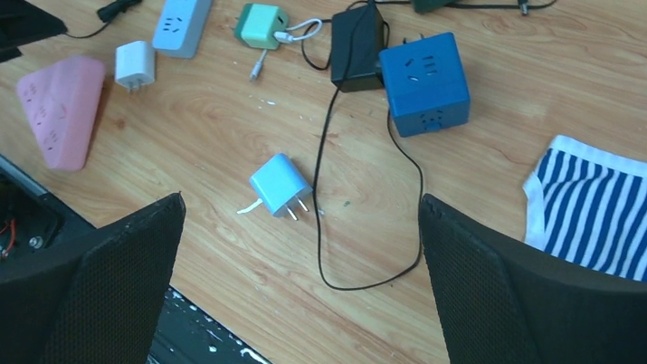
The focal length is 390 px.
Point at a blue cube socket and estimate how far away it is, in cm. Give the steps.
Position in the image: (422, 68)
Endpoints: (414, 41), (437, 130)
Size in the image = √((437 − 414)² + (130 − 41)²) = 92 px
Real size ≈ 7.6 cm
Depth = focal length × real size / size in the image = 390 × 7.6 / 92 = 32.2 cm
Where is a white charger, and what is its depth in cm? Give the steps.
Position in the image: (134, 59)
Endpoints: (134, 42), (134, 90)
Size in the image = 90 − 42 = 48 px
Real size ≈ 5.6 cm
Depth = focal length × real size / size in the image = 390 × 5.6 / 48 = 45.5 cm
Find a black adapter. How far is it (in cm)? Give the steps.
Position in the image: (360, 77)
Endpoints: (357, 7), (357, 90)
Size in the image = 90 − 7 = 83 px
Real size ≈ 7.7 cm
Depth = focal length × real size / size in the image = 390 × 7.7 / 83 = 36.2 cm
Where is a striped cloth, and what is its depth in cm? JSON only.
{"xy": [613, 205], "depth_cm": 28.0}
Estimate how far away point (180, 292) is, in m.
0.386
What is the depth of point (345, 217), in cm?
35.1
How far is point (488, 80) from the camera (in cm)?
33.9
